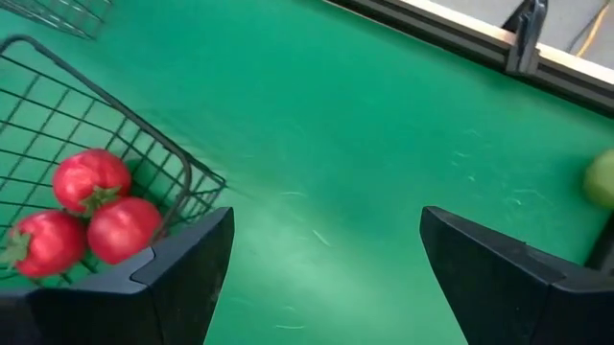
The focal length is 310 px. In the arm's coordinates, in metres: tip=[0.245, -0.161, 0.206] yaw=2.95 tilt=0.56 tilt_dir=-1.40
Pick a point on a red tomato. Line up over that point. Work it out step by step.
Red tomato: at (125, 223)
Spot straight below the gripper: (365, 224)
Gap right in the picture ≈ -0.225 m
Gap up in the picture ≈ 0.000 m
Picture right, in the arm's axes = (cos(yaw), sin(yaw)) = (cos(2.95), sin(2.95)) = (-0.982, 0.190)
Picture up, in the arm's axes = (-sin(yaw), cos(yaw)) = (-0.190, -0.982)
Move = gap right · picture right + gap up · picture up = -0.225 · (-0.982, 0.190) + 0.000 · (-0.190, -0.982) = (0.221, -0.043) m
Target = tip + move = (0.245, -0.161) + (0.221, -0.043) = (0.466, -0.204) m
Distance to move = √(0.221² + (-0.043)²) = 0.225 m
Lined up already (within 0.02 m)? 0.225 ≥ 0.02, so no
